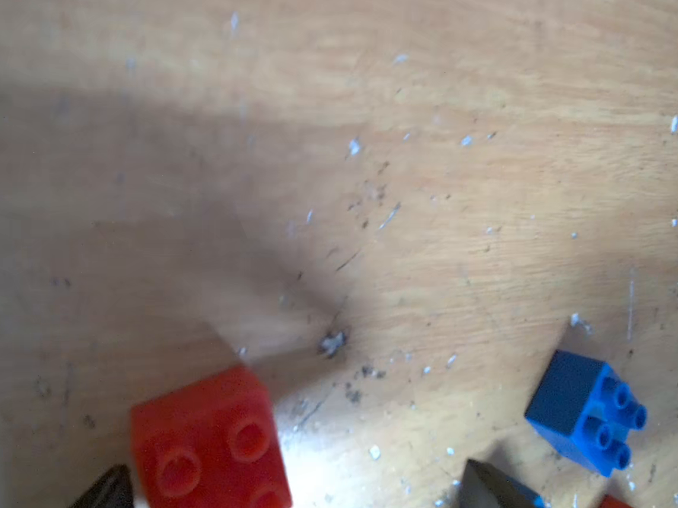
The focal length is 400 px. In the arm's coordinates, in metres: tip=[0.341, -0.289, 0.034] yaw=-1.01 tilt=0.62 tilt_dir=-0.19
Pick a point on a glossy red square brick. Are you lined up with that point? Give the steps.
Glossy red square brick: at (211, 467)
Spot straight below the gripper: (290, 483)
Error right in the image ≈ -0.019 m
Error up in the image ≈ 0.007 m
Image right, in the arm's axes = (cos(yaw), sin(yaw)) = (cos(-1.01), sin(-1.01)) = (0.532, -0.847)
Image up, in the arm's axes = (-sin(yaw), cos(yaw)) = (0.847, 0.532)
Move = error right × image right + error up × image up = -0.019 × (0.532, -0.847) + 0.007 × (0.847, 0.532) = (-0.004, 0.020) m
Goal = tip + move = (0.341, -0.289) + (-0.004, 0.020) = (0.337, -0.269) m
Distance to move = √((-0.004)² + 0.020²) = 0.02040 m
Lined up (within 0.02 m)? 0.02040 ≥ 0.02, so no
